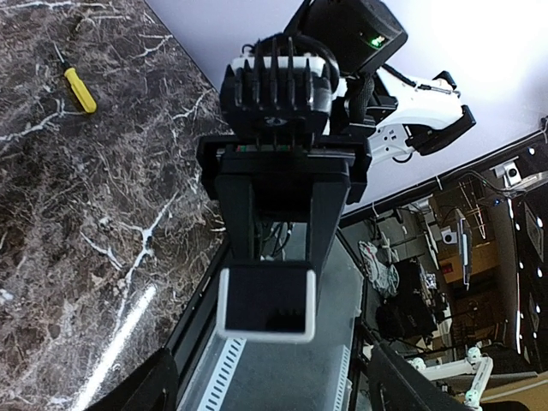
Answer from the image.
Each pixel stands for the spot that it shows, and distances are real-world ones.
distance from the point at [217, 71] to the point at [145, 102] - 29.6 centimetres
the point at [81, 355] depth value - 25.4 centimetres
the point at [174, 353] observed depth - 35.2 centimetres
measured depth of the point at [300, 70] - 8.3 centimetres
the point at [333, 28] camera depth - 15.8 centimetres
